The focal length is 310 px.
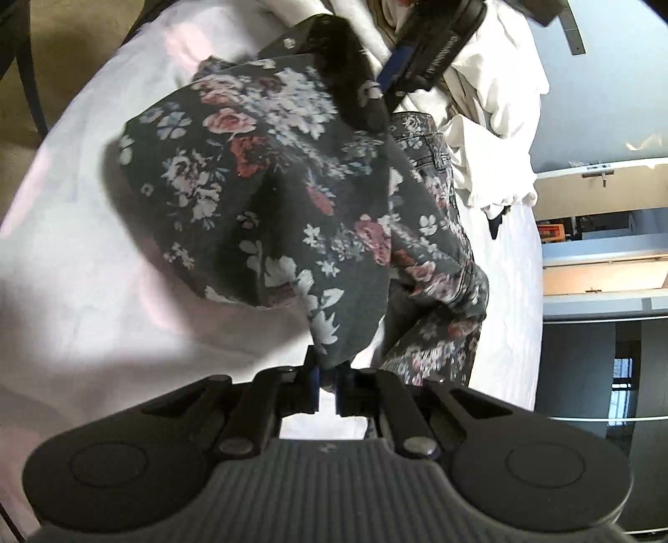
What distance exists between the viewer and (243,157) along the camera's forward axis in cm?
12.2

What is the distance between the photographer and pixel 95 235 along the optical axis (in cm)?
14.2

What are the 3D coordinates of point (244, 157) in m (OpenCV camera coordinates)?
(-0.037, -0.052, 0.122)

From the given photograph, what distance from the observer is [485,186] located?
472 mm

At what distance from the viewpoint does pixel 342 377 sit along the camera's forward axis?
10.3 cm

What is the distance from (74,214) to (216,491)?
0.575 feet

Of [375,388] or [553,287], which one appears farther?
[553,287]

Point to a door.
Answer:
(601,267)

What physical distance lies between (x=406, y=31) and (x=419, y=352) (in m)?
0.28

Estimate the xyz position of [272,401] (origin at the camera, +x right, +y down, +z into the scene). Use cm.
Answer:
(-1.6, 3.2, 7.7)

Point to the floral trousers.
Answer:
[292,201]

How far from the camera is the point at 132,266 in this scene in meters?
0.16

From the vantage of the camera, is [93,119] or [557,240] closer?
[93,119]

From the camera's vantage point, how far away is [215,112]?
0.12 meters

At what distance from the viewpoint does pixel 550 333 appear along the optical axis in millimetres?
1949

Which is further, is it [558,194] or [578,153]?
[558,194]

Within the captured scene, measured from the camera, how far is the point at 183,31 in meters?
0.17

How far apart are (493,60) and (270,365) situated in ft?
1.62

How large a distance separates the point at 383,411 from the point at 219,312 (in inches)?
6.03
